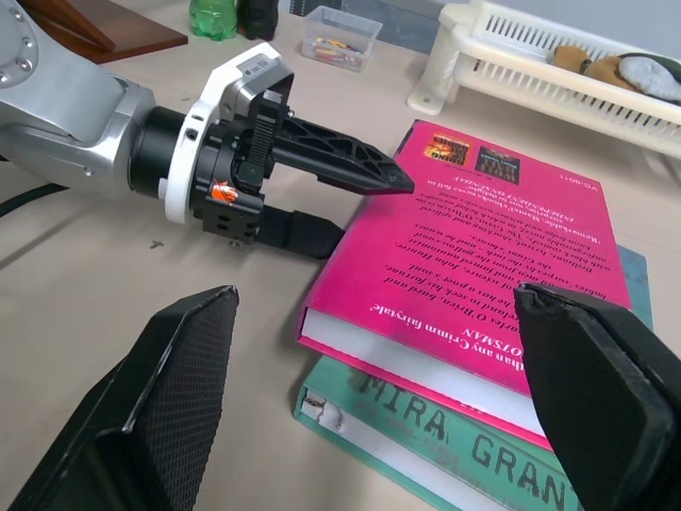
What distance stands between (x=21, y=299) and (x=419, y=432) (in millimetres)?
206

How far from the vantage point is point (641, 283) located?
0.274 m

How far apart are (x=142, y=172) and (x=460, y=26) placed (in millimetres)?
399

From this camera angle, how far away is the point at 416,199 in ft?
0.806

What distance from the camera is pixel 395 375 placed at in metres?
0.187

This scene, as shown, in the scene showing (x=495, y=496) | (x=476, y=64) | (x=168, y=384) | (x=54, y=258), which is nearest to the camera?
(x=168, y=384)

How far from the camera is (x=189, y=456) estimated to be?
7.1 centimetres

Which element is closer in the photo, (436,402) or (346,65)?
(436,402)

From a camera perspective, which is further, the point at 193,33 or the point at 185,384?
the point at 193,33

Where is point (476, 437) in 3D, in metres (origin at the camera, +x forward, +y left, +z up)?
(0.181, -0.063, -0.080)

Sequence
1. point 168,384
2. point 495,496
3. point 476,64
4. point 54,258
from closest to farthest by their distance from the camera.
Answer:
point 168,384 → point 495,496 → point 54,258 → point 476,64

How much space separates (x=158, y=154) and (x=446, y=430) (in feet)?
0.612

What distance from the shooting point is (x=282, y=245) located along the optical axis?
0.262m

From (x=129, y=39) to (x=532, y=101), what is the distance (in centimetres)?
44.3

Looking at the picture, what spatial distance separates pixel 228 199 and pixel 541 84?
380 mm

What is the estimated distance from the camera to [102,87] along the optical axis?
19.3 centimetres

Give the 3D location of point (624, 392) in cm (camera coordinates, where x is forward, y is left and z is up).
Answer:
(6.1, -4.4, -2.0)

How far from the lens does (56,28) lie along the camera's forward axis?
421 mm

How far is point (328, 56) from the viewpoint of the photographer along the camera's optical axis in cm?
53.3

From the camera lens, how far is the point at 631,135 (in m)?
0.449

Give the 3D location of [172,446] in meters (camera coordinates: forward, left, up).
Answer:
(0.065, 0.025, -0.030)

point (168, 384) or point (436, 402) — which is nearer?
point (168, 384)

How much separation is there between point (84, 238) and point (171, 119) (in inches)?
3.79
